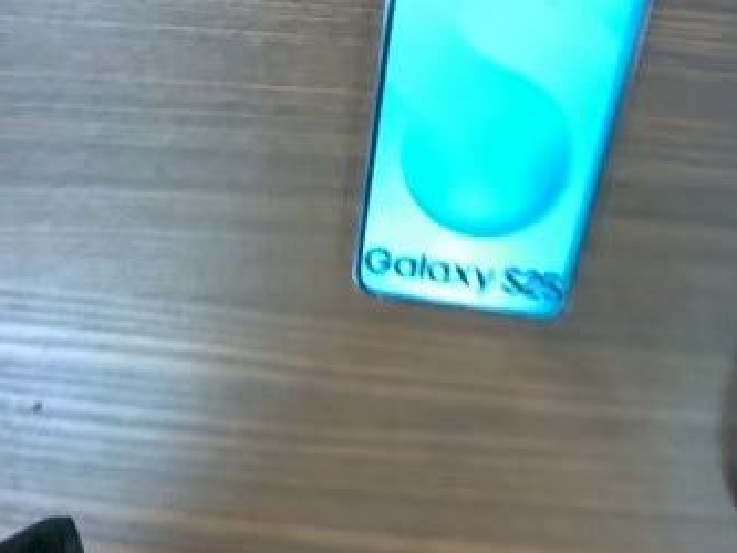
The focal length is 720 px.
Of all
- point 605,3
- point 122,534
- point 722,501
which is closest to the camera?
point 605,3

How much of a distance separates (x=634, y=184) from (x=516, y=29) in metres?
0.062

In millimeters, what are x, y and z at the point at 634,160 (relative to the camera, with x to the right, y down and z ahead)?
(84, -37, 219)

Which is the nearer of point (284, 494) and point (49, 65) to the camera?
point (49, 65)

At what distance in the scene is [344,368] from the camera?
0.257m

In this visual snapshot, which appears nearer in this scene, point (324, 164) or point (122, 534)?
point (324, 164)

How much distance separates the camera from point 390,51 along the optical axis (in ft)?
0.677

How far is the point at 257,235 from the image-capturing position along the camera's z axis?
0.784ft

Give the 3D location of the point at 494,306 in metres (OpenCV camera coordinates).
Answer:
(0.042, 0.010, 0.232)

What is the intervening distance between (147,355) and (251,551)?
0.315ft

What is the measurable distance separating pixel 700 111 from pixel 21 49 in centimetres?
20.3

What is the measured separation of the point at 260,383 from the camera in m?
0.261

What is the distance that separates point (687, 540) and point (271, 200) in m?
0.213

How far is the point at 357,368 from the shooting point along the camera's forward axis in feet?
0.841

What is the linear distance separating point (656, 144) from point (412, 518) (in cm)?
16.8

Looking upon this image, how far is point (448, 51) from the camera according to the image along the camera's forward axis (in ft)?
0.668

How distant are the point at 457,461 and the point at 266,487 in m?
0.075

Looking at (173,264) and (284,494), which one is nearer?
(173,264)

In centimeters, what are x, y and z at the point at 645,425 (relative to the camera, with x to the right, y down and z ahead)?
(10.4, 5.6, 25.8)

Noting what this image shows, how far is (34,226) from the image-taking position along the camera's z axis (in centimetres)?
24.4

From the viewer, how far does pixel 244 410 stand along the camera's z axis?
0.267 meters

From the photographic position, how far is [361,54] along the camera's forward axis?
0.702 feet

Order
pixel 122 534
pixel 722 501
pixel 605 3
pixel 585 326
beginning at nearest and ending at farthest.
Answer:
pixel 605 3 < pixel 585 326 < pixel 722 501 < pixel 122 534
